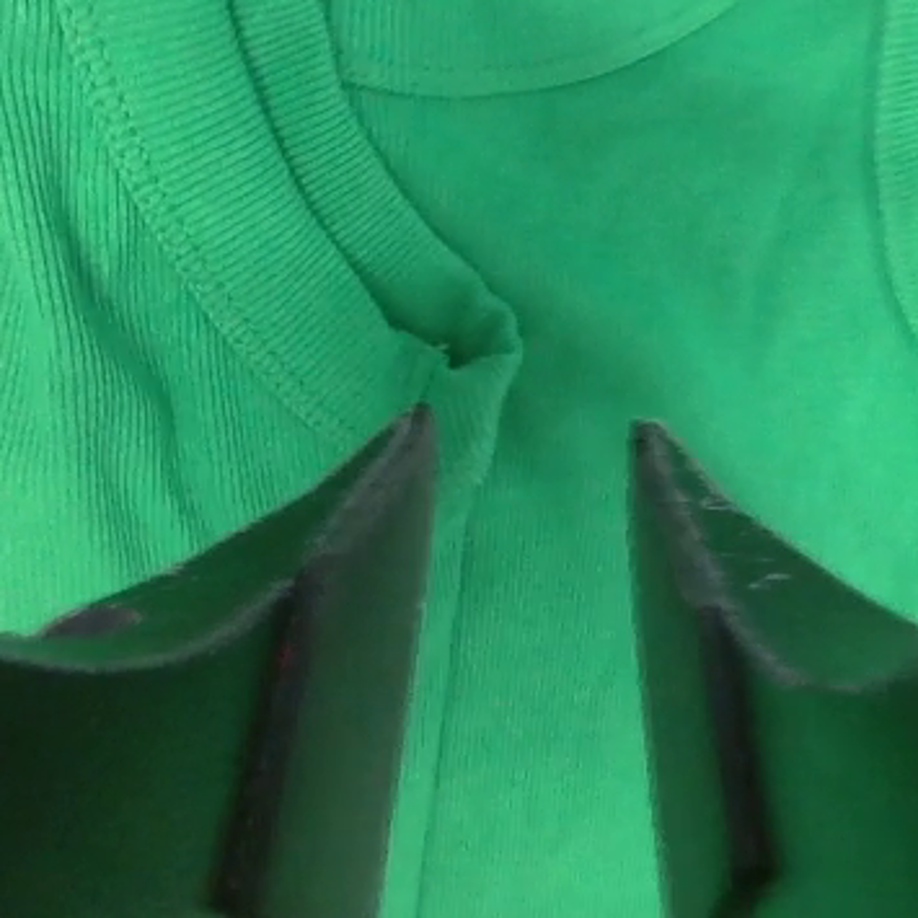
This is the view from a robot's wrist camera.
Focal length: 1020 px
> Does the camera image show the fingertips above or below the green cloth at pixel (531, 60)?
below
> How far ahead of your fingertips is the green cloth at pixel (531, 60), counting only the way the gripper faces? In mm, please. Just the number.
70
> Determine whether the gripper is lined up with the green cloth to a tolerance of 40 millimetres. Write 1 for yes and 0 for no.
1
